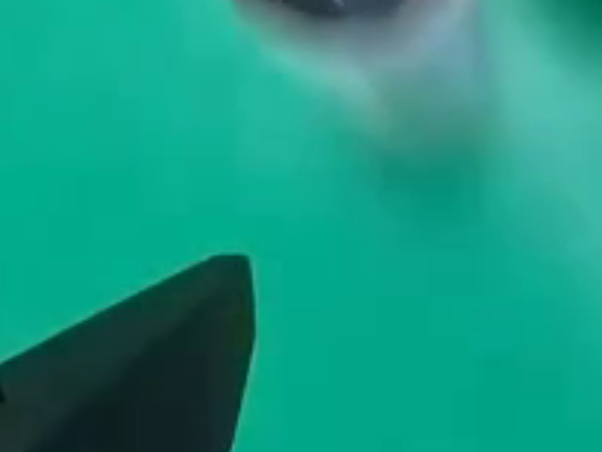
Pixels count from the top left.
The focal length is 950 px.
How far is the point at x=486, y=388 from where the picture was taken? About 33.0 cm.
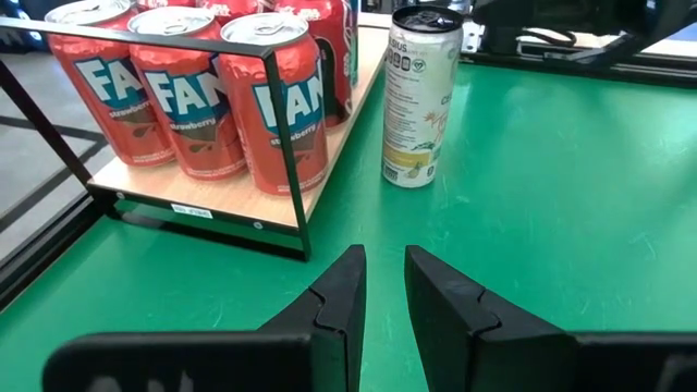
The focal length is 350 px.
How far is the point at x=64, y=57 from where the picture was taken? About 24.0 cm.
